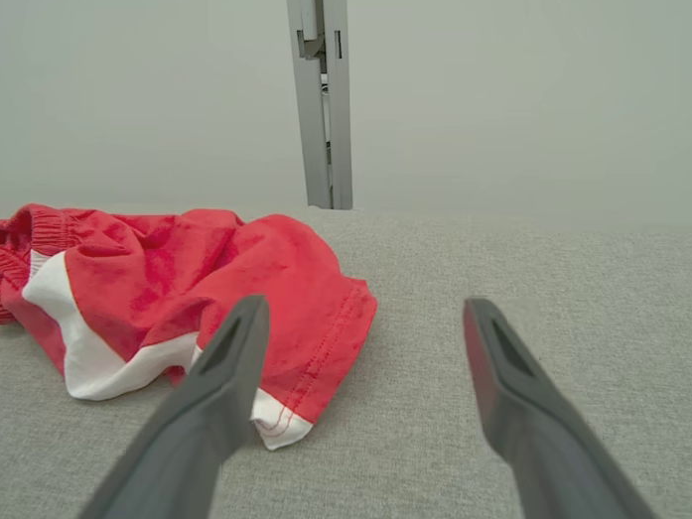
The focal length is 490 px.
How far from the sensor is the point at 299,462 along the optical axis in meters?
0.223

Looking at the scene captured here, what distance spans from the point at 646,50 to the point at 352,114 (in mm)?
393

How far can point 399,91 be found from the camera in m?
0.700

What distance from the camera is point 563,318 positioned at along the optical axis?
0.998 ft

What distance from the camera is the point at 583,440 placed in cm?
7.0

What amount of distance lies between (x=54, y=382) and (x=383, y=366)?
185 mm

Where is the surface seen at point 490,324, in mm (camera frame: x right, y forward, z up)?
(29, 96, -13)

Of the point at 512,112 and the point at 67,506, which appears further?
the point at 512,112

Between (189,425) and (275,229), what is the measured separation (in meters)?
0.238

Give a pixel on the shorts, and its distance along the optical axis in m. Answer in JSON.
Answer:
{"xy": [190, 254], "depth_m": 0.283}

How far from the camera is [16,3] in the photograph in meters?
0.716

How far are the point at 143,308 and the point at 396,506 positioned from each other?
0.519 feet

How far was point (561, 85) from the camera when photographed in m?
0.662

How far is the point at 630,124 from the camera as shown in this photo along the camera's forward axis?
2.204 ft

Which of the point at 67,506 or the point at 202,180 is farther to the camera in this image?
the point at 202,180

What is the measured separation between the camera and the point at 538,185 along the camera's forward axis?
72.8cm

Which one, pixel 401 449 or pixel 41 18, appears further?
pixel 41 18

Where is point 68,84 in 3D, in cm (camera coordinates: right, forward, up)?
(-43.1, 76.4, 27.2)
